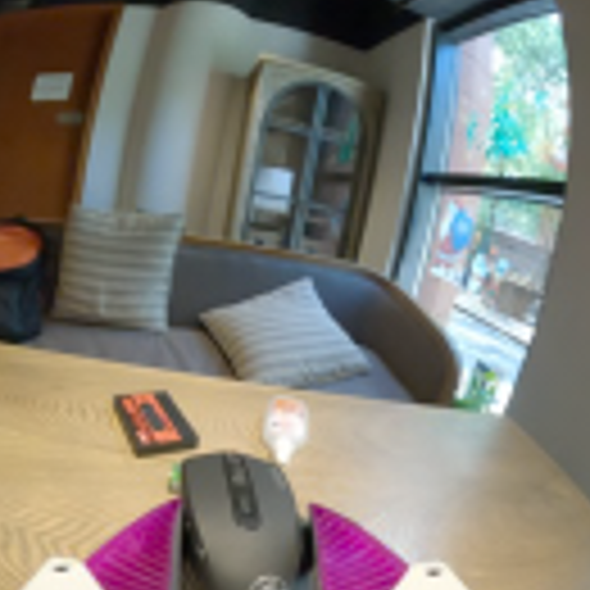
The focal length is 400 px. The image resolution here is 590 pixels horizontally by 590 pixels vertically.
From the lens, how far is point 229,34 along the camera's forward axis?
2292 millimetres

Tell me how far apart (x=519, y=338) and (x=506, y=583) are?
135.6cm

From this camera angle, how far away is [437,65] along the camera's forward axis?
190.6cm

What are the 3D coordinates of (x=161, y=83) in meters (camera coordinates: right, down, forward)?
(-0.827, -1.460, 2.286)

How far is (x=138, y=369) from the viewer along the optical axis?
1.949ft

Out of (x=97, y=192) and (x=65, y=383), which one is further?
(x=97, y=192)

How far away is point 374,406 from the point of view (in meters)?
0.668

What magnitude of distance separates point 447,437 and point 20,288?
1268mm

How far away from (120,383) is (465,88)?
221.7cm

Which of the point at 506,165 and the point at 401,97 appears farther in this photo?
the point at 401,97

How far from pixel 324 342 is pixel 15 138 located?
2684 mm

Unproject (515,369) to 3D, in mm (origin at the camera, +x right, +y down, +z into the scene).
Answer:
(922, 266, 1443)

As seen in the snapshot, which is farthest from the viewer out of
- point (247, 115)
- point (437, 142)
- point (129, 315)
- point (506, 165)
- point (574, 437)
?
point (247, 115)

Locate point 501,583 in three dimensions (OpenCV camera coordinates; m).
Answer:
(0.240, 0.291, 0.297)

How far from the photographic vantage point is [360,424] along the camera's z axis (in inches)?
23.38

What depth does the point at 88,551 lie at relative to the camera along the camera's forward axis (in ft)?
0.814

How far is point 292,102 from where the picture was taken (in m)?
2.306

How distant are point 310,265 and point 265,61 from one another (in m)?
1.391

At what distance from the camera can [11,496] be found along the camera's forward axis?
10.62 inches

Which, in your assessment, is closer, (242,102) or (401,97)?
(401,97)

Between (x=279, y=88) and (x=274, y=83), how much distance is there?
40mm

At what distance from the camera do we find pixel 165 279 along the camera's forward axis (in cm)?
136.9

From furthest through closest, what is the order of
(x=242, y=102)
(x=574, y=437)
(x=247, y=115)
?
(x=242, y=102)
(x=247, y=115)
(x=574, y=437)
